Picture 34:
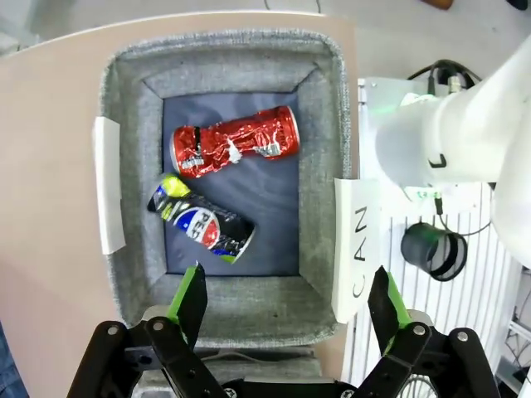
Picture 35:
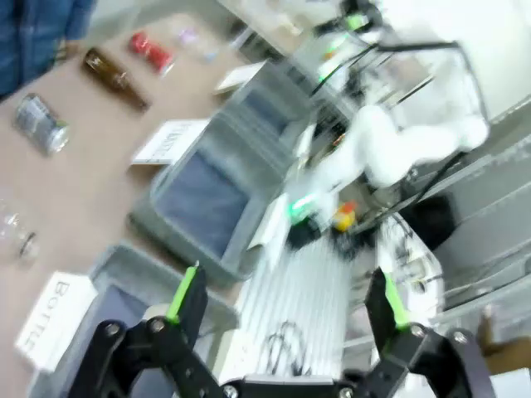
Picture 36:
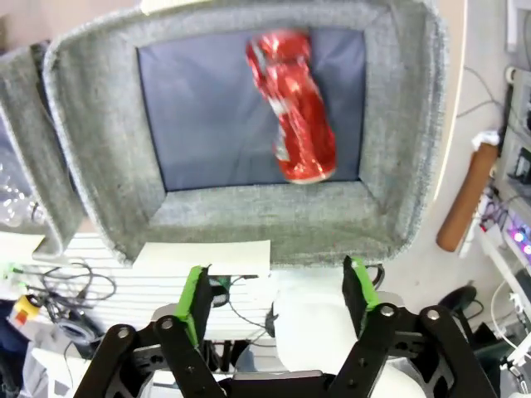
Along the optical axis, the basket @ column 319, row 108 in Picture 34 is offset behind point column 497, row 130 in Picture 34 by 3.7 inches.
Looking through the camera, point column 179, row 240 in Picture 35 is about 17.6 inches away.
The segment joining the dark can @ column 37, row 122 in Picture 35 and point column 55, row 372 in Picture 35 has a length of 15.2 inches.
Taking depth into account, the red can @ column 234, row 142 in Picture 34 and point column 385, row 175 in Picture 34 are 11.8 inches apart.
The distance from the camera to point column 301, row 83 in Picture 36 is 9.2 inches.
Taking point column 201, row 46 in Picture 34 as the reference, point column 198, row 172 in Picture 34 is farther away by 2.2 inches.
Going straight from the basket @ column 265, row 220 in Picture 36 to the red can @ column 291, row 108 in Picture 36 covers 4.9 inches.
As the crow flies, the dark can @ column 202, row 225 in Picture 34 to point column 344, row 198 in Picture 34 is 5.5 inches.
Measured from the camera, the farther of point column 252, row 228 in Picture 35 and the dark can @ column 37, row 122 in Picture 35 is point column 252, row 228 in Picture 35.
